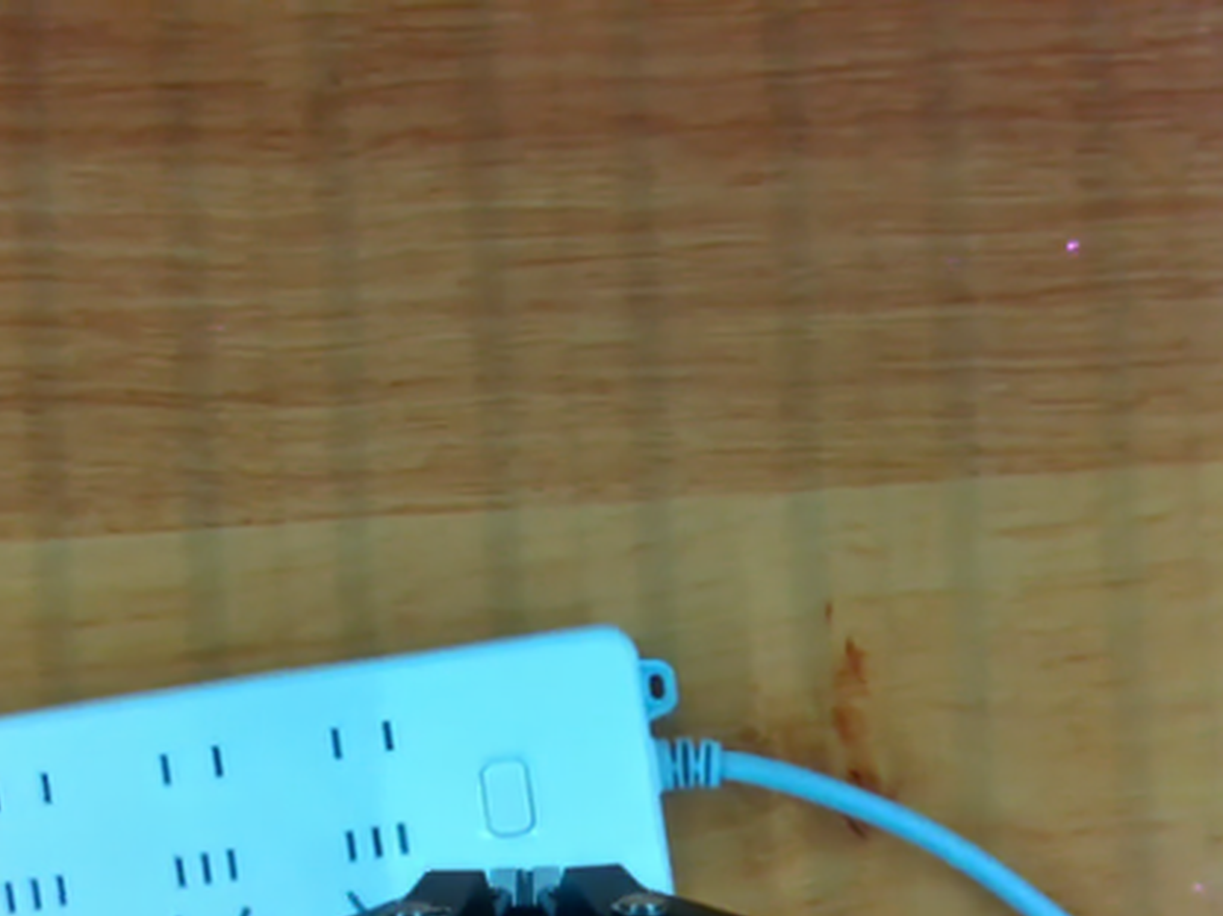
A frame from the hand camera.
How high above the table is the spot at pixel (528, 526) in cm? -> 0
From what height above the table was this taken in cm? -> 35
